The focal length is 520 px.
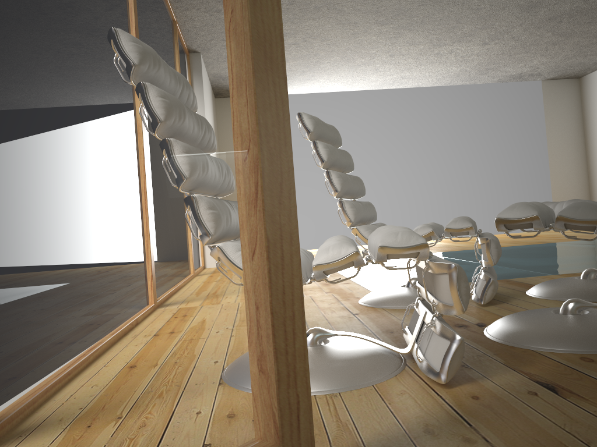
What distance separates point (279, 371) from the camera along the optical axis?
0.80 meters

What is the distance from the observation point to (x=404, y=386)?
1.28 metres

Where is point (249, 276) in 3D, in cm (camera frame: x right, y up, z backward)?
(-7, -10, -78)

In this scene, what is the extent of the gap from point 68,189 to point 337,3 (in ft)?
15.4

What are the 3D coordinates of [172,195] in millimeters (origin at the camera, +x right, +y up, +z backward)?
(-167, 17, -687)

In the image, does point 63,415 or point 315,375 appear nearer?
point 63,415

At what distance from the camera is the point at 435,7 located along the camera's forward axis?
5.11 meters

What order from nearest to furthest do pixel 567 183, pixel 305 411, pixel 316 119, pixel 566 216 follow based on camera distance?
1. pixel 305 411
2. pixel 566 216
3. pixel 316 119
4. pixel 567 183

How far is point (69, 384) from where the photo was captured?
563 millimetres

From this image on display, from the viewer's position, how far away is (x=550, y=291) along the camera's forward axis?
235 centimetres

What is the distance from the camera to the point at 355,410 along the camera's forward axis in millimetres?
1153

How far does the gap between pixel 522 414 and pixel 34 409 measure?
0.93 meters

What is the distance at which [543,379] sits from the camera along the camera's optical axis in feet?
4.14

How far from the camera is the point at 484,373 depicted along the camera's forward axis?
134cm

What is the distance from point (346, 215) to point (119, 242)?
1869 millimetres

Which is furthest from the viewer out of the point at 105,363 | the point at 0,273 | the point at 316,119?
the point at 316,119

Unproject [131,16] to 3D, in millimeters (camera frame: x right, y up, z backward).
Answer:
(-213, 245, -658)

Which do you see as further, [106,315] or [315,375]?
[315,375]

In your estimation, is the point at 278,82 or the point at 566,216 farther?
the point at 566,216

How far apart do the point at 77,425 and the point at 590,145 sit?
9.30m

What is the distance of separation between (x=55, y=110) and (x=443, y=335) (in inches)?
40.6

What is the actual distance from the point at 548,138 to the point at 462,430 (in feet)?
27.7

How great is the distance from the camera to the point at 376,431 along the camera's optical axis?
1029 millimetres
